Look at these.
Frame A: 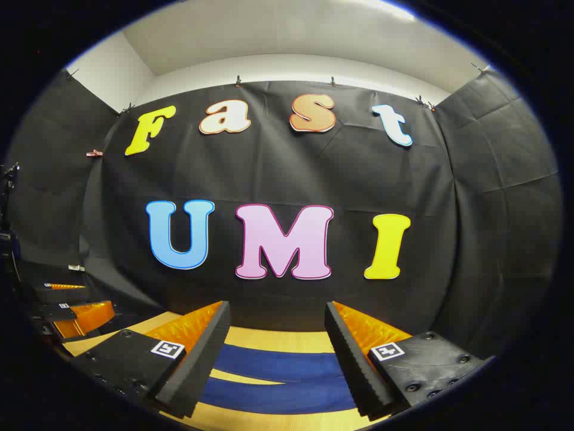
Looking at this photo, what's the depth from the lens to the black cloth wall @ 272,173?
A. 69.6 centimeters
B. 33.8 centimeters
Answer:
A
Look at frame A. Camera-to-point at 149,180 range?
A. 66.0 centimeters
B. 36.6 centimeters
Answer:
A
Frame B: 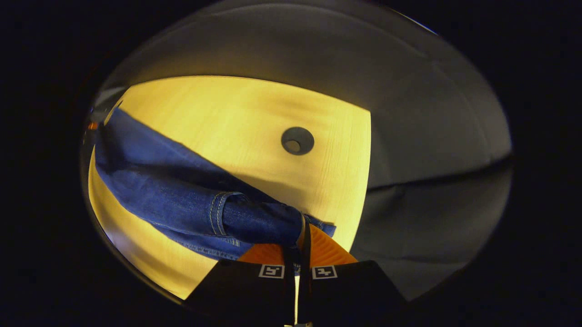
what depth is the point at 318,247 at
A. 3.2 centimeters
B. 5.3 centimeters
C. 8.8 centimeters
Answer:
C
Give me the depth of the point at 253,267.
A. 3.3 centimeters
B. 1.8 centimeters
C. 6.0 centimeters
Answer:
C
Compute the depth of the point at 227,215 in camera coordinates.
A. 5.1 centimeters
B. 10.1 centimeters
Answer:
B
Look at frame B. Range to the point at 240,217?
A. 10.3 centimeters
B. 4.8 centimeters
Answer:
A
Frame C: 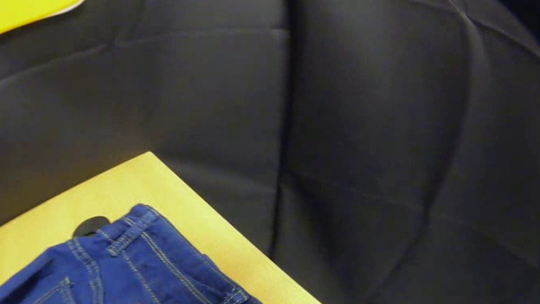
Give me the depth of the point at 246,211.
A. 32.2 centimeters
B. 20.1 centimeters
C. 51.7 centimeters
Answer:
C
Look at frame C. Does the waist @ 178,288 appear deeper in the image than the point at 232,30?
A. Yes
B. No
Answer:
B
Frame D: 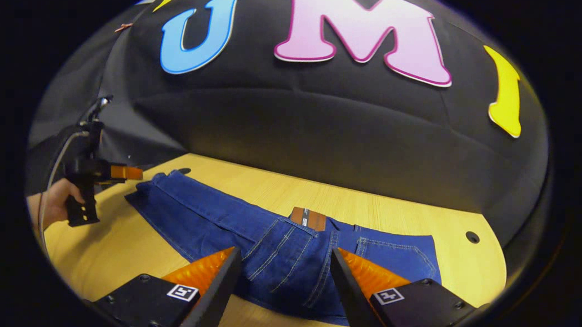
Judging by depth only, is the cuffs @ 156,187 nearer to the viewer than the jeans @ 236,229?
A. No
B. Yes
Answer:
A
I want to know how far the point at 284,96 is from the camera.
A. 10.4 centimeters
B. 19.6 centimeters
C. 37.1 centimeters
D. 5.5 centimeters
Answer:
C
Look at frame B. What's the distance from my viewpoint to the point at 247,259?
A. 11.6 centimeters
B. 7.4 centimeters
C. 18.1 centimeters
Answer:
B
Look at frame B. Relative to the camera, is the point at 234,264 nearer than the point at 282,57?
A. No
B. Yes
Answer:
B
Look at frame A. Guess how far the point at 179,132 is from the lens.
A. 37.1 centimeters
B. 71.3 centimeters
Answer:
B
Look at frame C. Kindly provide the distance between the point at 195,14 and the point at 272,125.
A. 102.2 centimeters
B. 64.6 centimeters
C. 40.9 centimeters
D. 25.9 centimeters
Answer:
D
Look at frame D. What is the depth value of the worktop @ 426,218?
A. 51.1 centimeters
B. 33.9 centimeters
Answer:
B
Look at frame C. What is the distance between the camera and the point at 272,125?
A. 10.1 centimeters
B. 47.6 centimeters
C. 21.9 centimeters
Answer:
B
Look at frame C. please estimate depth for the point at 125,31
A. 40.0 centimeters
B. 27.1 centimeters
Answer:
B
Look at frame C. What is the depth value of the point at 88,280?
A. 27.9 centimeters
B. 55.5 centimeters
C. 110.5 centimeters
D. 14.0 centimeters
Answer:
D
